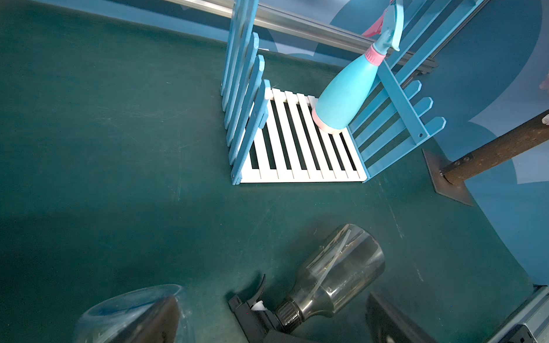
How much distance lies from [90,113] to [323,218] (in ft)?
1.258

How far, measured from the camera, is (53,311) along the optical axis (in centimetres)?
17.8

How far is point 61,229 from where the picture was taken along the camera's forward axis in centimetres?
20.9

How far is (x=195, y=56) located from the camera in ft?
1.340

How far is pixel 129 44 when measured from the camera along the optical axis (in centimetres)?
36.3

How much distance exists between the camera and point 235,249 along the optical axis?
264 mm

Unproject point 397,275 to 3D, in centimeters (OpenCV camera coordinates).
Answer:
(22.1, 17.5, 34.3)

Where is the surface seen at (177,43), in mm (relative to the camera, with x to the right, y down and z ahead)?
(-194, -238, 408)

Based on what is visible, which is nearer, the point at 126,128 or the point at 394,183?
the point at 126,128

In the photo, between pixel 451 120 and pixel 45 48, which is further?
pixel 451 120

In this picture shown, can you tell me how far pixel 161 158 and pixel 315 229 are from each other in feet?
0.851

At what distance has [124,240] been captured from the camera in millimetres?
224

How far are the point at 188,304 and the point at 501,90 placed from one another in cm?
83.3

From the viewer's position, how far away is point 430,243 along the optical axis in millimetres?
409

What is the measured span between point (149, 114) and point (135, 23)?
0.208 metres

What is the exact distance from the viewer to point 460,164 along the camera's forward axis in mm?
514

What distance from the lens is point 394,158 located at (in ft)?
1.177

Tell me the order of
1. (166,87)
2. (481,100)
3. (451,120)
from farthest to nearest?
(451,120)
(481,100)
(166,87)

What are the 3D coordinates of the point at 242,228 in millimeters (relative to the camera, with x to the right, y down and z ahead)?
(-47, 79, 281)

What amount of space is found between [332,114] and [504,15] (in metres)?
0.551

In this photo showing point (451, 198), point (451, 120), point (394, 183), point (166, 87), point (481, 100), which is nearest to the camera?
point (166, 87)

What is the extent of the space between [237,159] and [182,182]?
86 mm

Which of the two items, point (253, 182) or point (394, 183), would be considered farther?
point (394, 183)
